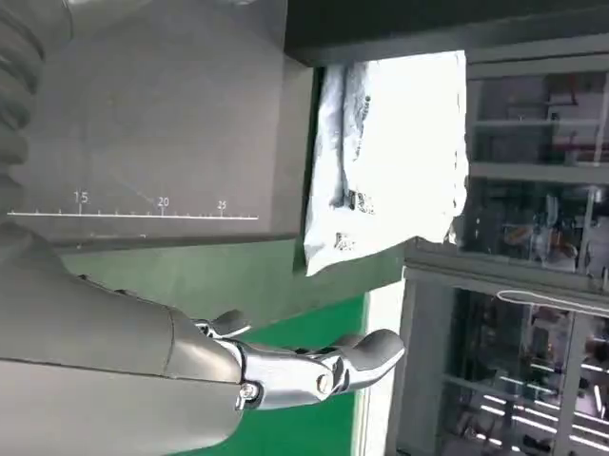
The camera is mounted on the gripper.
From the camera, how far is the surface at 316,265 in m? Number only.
0.446
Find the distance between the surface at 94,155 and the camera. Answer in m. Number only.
0.207
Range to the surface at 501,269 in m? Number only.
2.314
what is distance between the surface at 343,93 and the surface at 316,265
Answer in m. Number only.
0.179
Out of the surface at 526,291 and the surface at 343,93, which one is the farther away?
surface at 526,291
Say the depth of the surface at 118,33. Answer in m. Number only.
0.209
